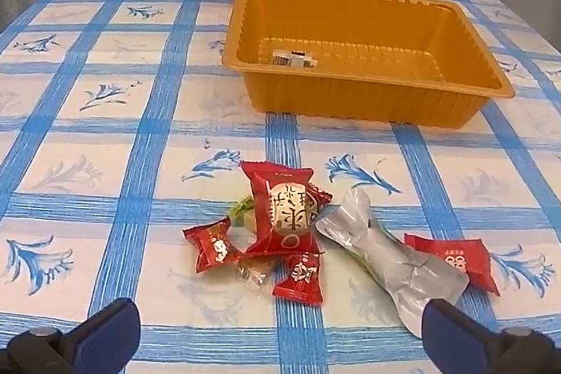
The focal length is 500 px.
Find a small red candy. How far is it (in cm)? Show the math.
Location: (211, 239)
Edge pixels: (206, 225), (220, 265)
Span in pixels = √((220 - 206)² + (265 - 225)²) = 42 px
True span ≈ 2.8 cm
Depth = focal length · true span / span in pixels = 500 · 2.8 / 42 = 33.3 cm
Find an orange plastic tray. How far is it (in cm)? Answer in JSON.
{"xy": [393, 57], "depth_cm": 57.8}
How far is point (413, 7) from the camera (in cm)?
56.3
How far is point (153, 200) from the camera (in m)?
0.366
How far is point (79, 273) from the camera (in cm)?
30.6
